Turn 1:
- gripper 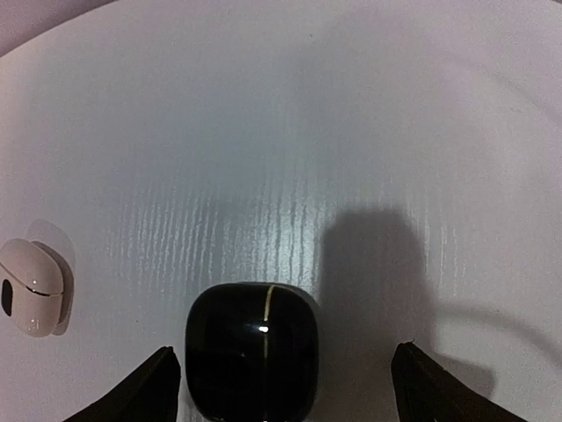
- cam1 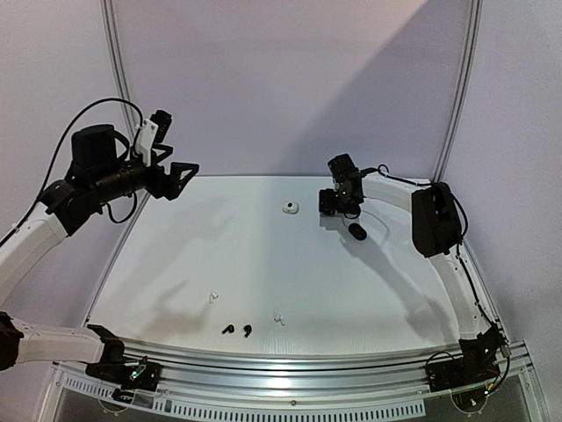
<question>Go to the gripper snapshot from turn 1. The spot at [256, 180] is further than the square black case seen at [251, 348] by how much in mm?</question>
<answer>About 32 mm further away.</answer>
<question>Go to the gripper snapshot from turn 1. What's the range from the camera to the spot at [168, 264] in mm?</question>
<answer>It's about 114 mm away.</answer>
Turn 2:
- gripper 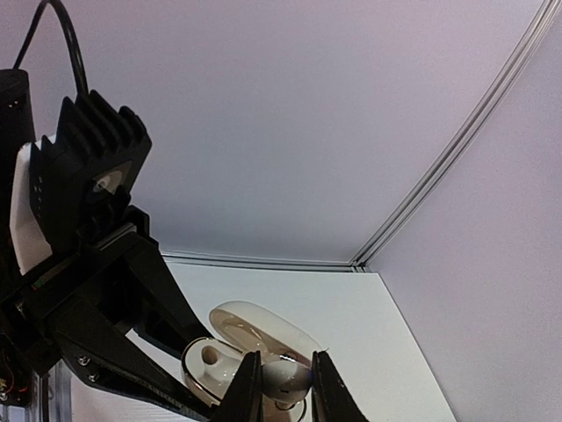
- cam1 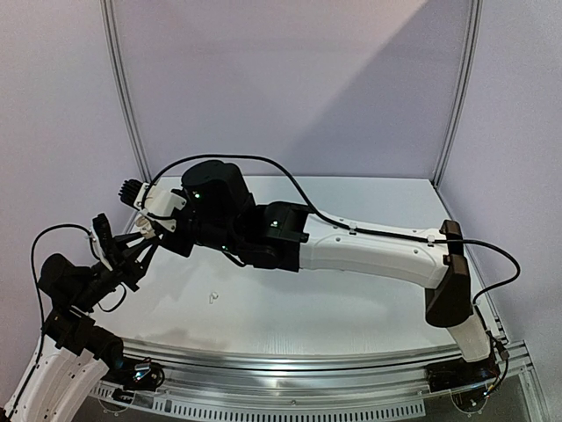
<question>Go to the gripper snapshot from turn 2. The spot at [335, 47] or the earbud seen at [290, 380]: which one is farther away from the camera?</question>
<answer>The spot at [335, 47] is more distant.</answer>
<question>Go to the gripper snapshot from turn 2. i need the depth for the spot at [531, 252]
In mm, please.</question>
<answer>Estimated at 441 mm.</answer>
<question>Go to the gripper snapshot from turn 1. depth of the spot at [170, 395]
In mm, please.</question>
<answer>Estimated at 82 mm.</answer>
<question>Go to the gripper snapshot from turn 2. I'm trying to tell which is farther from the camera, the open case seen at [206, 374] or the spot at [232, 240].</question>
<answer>It would be the spot at [232, 240].</answer>
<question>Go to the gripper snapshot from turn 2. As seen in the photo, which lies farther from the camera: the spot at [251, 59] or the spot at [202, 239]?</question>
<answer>The spot at [202, 239], I'd say.</answer>
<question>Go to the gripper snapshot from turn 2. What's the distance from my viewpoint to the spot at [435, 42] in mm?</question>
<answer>412 mm.</answer>
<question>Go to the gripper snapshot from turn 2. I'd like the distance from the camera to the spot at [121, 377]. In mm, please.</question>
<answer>115 mm or so.</answer>
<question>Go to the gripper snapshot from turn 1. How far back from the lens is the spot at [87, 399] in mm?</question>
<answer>Somewhere near 109 mm.</answer>
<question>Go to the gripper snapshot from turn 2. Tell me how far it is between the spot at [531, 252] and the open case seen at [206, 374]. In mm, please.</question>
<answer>Estimated: 620 mm.</answer>
